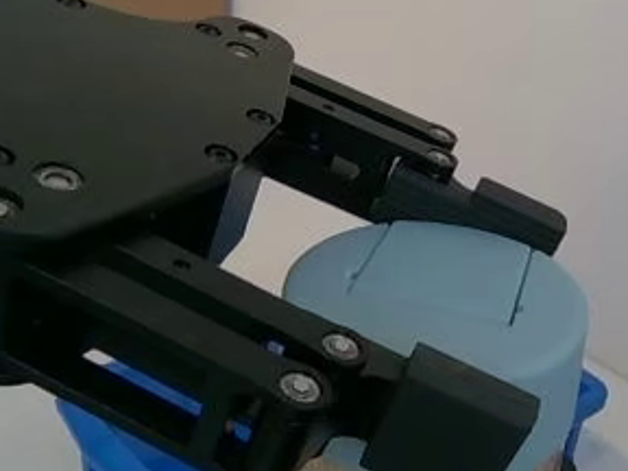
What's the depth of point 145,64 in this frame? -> 5.7 in
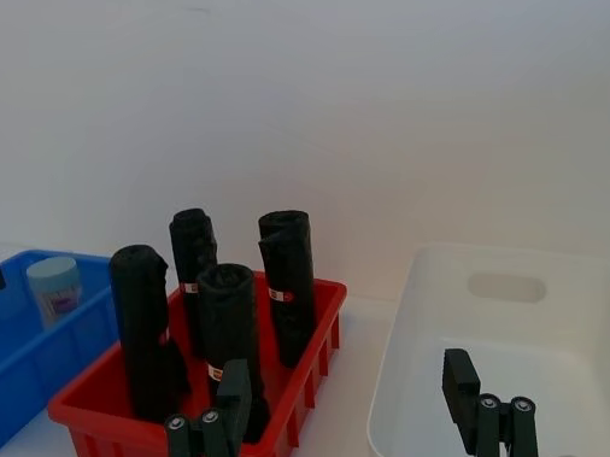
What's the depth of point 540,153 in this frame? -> 18.9 in
